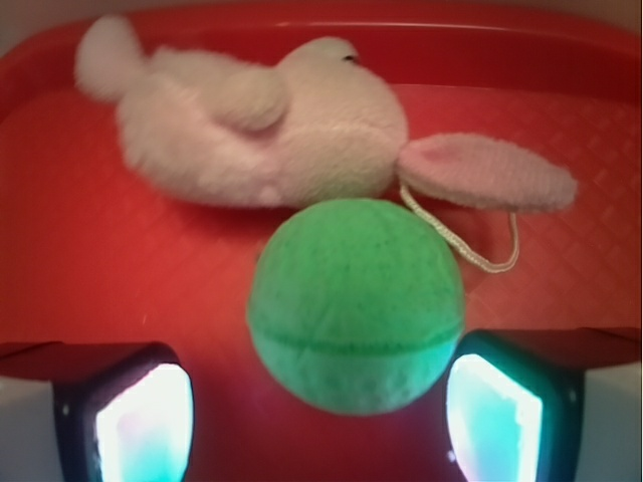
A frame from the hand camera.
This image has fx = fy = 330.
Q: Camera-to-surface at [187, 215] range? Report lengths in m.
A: Approximately 0.111 metres
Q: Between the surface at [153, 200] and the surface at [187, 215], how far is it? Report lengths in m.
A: Approximately 0.015 metres
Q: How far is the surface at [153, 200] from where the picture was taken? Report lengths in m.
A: Approximately 0.114 metres
